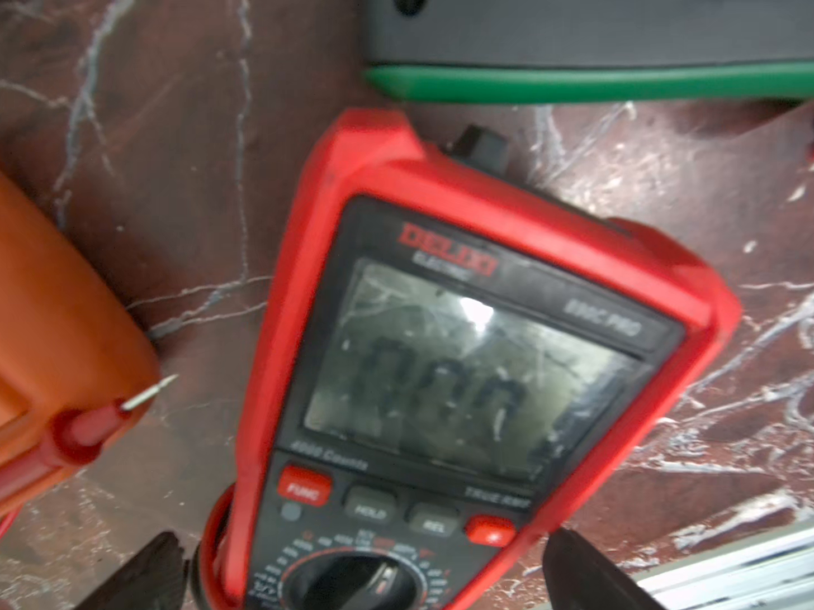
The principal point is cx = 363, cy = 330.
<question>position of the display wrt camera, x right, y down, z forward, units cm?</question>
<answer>2.4, 1.6, 7.2</answer>
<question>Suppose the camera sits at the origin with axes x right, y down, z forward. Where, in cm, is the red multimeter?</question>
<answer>2.1, 0.0, 6.4</answer>
